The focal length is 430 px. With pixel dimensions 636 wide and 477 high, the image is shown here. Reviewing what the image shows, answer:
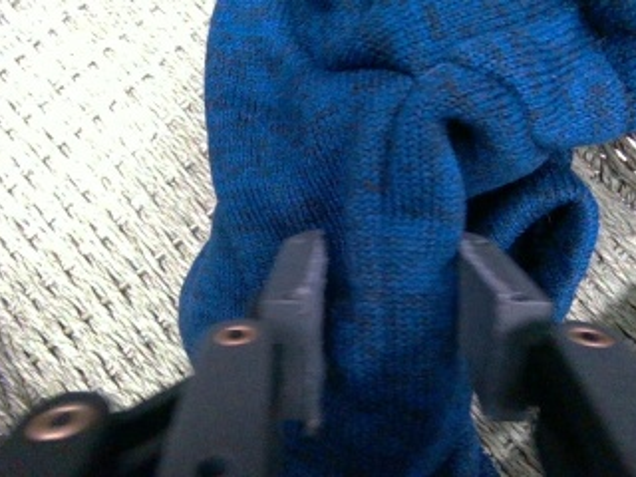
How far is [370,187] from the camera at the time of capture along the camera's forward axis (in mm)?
88

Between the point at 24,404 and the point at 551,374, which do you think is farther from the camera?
the point at 24,404

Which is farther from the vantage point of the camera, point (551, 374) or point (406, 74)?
point (406, 74)

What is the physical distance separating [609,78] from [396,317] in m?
0.07

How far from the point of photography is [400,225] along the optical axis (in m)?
0.09

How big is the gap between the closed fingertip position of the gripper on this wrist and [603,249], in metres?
0.12

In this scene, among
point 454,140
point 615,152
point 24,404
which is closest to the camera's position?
point 454,140

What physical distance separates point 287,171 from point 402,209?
0.101ft

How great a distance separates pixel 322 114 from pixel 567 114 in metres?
0.05

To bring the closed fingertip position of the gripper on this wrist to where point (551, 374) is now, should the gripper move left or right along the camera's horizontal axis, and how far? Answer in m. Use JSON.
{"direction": "right", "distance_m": 0.017}

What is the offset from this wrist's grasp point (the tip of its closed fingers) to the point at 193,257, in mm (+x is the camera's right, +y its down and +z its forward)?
(-73, 1, 85)

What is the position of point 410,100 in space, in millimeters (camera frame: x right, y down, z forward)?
(18, -27, 84)

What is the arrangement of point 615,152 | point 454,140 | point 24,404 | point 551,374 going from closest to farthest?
point 551,374 < point 454,140 < point 615,152 < point 24,404

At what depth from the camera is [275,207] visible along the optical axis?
0.10 m

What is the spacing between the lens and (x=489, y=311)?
0.07 metres

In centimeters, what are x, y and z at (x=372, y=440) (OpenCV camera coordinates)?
(1.2, 4.5, 9.6)

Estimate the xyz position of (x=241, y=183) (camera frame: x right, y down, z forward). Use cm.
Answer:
(-1.9, -1.4, 11.3)

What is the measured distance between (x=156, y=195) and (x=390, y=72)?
0.485 feet

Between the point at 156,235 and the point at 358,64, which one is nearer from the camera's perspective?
the point at 358,64

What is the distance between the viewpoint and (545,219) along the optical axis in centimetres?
10.3

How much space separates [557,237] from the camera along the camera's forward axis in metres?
0.10

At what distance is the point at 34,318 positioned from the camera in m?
0.21

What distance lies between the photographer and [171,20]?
0.700 feet

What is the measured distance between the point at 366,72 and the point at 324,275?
0.04 m

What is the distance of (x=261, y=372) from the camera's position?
0.199 feet

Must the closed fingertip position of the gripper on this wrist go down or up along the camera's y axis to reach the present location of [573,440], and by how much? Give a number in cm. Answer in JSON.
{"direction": "down", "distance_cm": 1.9}

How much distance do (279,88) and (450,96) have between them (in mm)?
46
